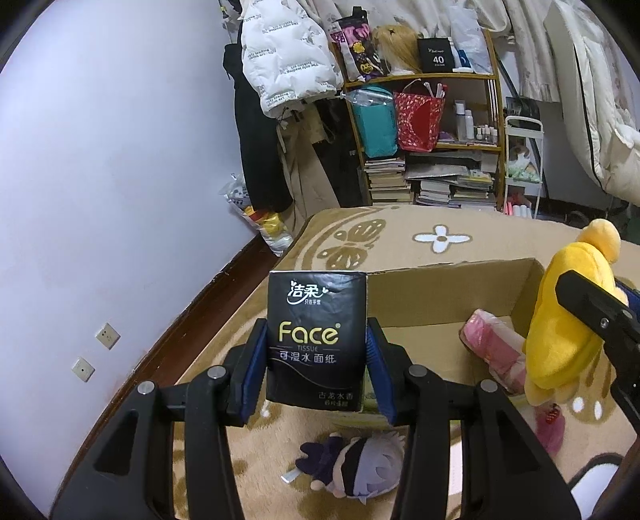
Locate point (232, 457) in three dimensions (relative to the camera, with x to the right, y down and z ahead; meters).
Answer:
(-0.104, 0.243, 0.220)

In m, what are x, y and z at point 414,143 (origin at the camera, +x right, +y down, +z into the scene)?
(0.404, -0.490, 0.881)

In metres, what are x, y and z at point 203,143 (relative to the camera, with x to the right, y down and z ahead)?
(-0.535, -0.557, 0.982)

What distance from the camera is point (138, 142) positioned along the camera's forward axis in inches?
28.46

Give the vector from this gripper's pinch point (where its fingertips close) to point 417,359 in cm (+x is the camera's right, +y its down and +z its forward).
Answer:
(12.4, 8.6, 14.0)

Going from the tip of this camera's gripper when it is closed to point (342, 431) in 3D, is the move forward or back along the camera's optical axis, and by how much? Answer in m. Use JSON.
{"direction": "forward", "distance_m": 0.100}

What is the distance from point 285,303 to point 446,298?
22.9 centimetres

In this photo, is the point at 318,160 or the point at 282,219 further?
the point at 282,219

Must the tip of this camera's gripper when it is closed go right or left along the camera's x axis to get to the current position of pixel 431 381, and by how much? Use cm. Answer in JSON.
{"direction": "right", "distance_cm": 3.9}

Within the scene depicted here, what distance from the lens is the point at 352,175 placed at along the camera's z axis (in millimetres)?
1192

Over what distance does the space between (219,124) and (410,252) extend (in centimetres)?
110.6

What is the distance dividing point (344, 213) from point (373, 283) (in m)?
0.407

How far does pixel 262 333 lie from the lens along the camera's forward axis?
0.102 meters

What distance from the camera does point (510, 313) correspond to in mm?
259

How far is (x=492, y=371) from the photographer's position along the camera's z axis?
0.199 m

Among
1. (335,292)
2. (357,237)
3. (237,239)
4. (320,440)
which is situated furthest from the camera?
(237,239)

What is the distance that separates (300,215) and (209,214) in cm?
45.1

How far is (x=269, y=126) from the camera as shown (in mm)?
917

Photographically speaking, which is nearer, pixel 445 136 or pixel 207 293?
pixel 445 136

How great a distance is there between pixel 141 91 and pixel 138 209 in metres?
0.530

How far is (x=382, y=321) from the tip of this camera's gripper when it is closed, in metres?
0.201

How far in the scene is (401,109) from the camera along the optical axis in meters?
0.810

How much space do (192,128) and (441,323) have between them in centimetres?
119.1

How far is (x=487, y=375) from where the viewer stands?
218mm

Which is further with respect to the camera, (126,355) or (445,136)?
(445,136)

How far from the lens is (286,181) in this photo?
3.600 ft

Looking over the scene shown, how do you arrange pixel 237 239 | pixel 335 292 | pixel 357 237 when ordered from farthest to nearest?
pixel 237 239 → pixel 357 237 → pixel 335 292
